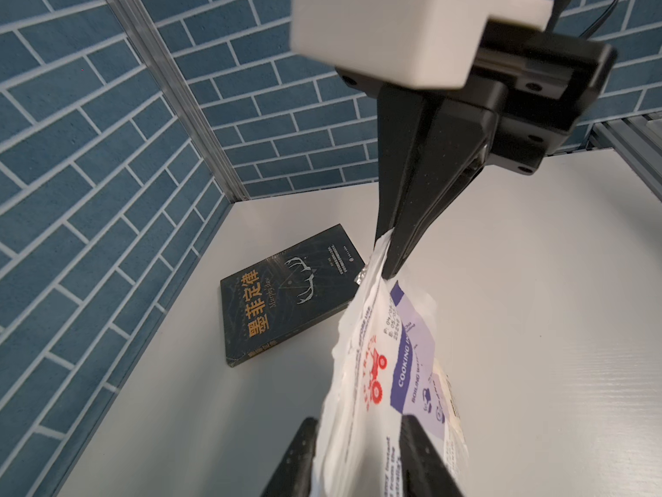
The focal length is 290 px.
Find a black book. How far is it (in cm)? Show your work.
Position in the image: (298, 286)
Endpoints: (223, 325), (359, 255)
Span in the image = √((359 - 223)² + (325 - 255)²) = 153 px
Real span ≈ 20.8 cm
Depth = focal length · real span / span in the image = 290 · 20.8 / 153 = 39.4 cm
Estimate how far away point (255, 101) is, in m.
0.539
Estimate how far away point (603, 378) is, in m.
0.265
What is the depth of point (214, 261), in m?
0.525
